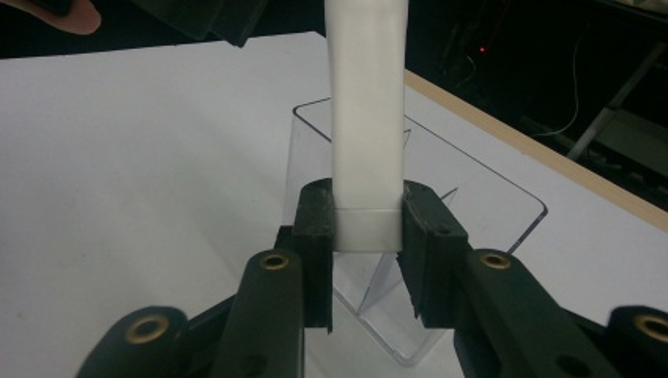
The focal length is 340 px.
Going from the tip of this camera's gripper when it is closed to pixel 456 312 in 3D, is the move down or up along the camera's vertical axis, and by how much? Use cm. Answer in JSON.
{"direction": "down", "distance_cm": 2.1}

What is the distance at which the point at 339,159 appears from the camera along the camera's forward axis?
9.6 centimetres

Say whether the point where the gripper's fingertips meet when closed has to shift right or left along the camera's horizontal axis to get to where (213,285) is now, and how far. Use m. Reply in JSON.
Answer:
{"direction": "left", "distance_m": 0.083}

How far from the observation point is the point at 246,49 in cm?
48.8

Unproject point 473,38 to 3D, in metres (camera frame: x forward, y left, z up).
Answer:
(1.689, -0.694, 0.744)

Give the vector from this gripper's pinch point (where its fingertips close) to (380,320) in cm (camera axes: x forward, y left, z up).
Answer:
(9.3, -1.9, -7.3)

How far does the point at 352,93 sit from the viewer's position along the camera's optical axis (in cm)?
9.3

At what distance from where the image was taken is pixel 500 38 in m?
1.569

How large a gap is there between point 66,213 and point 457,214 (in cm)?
25.7

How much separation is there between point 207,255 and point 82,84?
262 millimetres

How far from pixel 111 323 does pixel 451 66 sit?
1.868 m

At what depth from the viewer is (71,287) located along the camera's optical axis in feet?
0.641

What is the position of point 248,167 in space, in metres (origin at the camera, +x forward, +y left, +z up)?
(0.300, 0.075, 0.018)

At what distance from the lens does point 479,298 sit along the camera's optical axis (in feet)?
0.204

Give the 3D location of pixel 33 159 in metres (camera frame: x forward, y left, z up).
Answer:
(0.263, 0.232, 0.022)

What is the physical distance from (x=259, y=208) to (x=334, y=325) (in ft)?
0.352

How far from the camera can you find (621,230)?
32.4cm

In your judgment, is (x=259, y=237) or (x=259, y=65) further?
(x=259, y=65)

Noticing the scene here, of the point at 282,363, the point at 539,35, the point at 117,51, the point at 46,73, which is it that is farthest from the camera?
the point at 539,35

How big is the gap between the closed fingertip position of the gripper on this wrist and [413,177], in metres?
0.112

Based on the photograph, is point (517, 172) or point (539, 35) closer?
point (517, 172)

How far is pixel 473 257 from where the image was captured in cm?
7.2

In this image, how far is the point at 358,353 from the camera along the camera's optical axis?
0.197m

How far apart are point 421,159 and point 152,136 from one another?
0.791 ft

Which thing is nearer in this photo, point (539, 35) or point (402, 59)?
point (402, 59)

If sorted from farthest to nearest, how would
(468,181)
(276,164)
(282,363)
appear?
(276,164) > (468,181) > (282,363)

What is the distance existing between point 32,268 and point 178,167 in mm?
117
